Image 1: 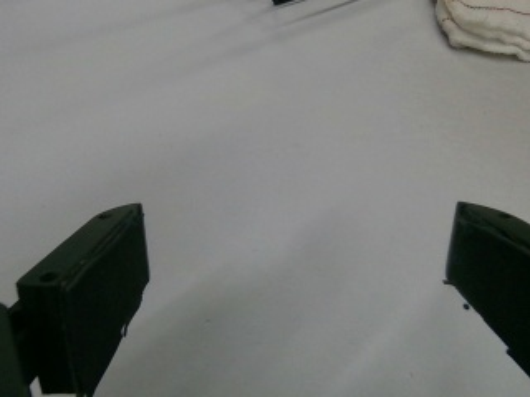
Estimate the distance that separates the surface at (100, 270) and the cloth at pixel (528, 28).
Around 0.316 m, point to point.
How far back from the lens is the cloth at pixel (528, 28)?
I'd estimate 0.254 m.
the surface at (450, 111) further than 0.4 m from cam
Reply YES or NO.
NO
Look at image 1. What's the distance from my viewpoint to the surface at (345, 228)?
That's 0.156 m.
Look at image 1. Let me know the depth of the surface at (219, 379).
It's roughly 0.115 m from the lens.
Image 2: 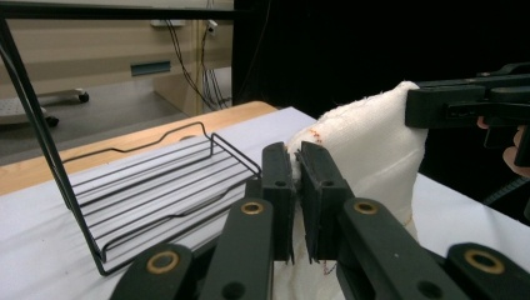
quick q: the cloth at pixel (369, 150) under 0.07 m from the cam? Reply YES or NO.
NO
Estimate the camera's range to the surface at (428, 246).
Roughly 0.333 m.
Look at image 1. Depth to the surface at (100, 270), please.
Maybe 0.069 m.
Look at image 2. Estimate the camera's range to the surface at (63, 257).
Approximately 0.263 m.
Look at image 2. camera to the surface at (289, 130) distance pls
Around 0.544 m.
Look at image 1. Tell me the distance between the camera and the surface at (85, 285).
It's 0.064 m away.
